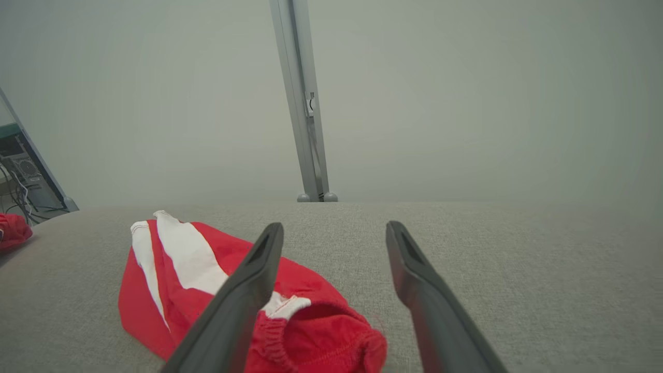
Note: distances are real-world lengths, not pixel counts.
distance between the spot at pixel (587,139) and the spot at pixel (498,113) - 19.4 centimeters.
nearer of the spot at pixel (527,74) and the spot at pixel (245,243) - The spot at pixel (245,243).
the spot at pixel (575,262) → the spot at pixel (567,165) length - 43.9 centimeters.
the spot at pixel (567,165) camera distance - 54.2 centimeters.
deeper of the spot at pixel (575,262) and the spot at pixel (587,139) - The spot at pixel (587,139).
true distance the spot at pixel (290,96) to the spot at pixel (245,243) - 44.6 centimeters.
